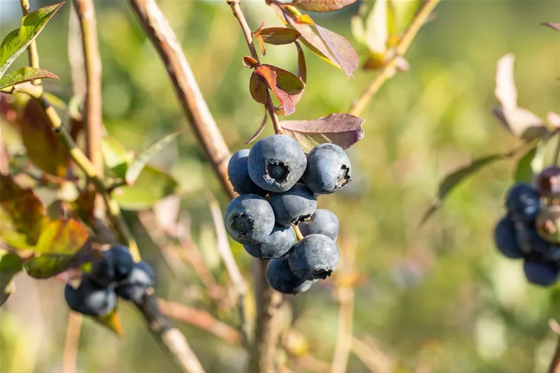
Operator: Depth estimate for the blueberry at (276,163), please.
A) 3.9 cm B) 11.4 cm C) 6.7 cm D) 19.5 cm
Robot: D
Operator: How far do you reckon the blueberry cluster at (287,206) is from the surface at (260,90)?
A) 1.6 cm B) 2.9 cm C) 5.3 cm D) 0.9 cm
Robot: B
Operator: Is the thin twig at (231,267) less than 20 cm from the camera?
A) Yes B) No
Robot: B
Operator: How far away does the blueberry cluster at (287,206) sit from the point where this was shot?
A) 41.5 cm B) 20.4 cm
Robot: B
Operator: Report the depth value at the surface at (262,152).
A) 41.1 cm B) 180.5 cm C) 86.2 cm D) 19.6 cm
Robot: D
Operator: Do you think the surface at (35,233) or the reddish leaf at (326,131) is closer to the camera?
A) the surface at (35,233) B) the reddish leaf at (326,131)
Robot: B
